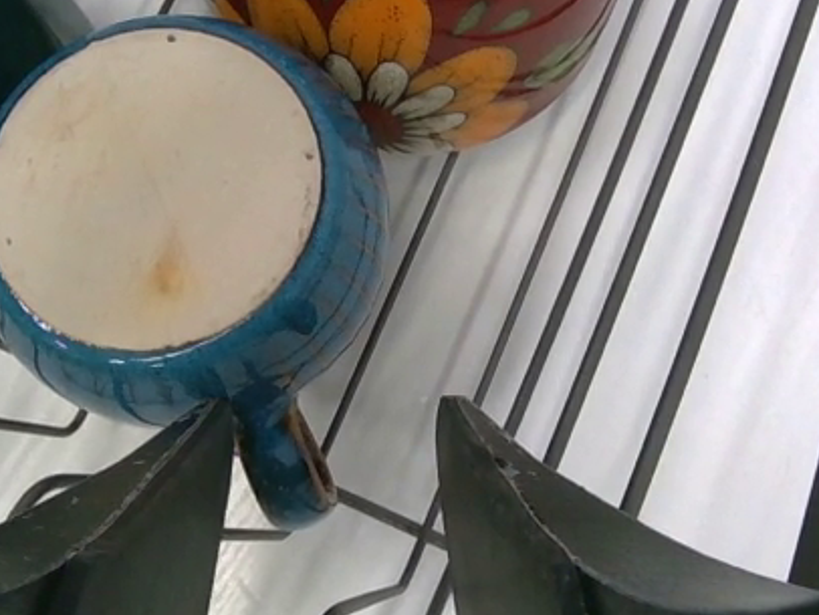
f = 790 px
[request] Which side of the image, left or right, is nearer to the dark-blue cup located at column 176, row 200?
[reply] left
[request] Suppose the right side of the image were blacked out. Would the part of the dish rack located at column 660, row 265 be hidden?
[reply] yes
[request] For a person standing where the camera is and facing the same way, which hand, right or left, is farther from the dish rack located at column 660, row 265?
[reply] left
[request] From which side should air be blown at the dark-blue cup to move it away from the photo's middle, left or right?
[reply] right
